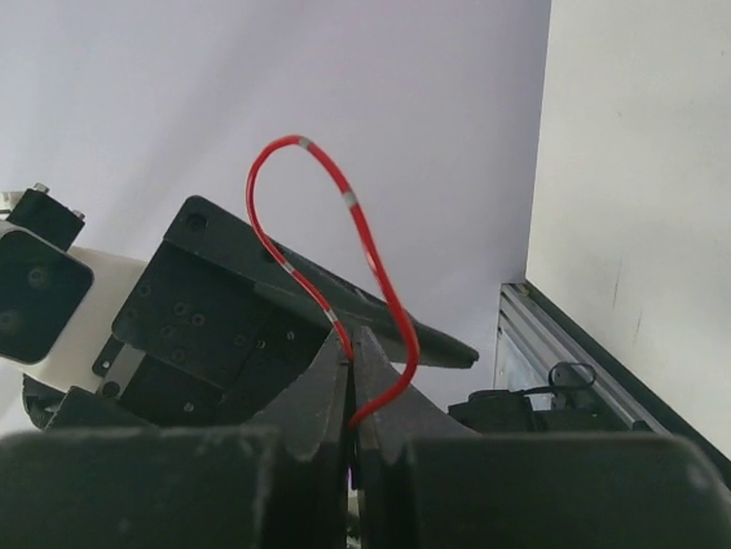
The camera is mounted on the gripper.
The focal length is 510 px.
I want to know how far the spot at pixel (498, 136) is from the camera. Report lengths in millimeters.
703
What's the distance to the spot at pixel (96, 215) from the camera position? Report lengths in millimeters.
684
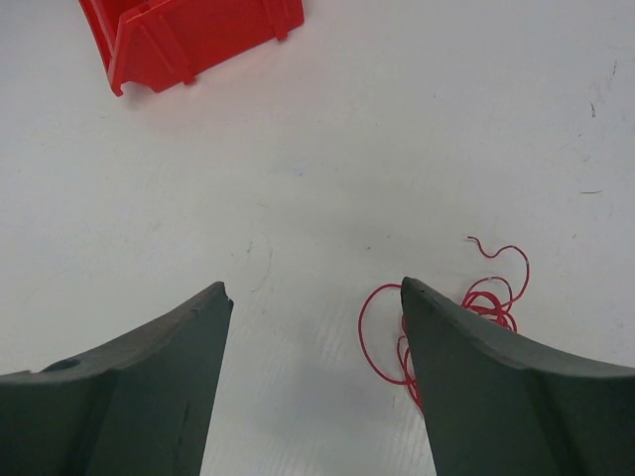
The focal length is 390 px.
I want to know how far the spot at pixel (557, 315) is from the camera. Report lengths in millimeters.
247
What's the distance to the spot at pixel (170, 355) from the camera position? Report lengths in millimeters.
90
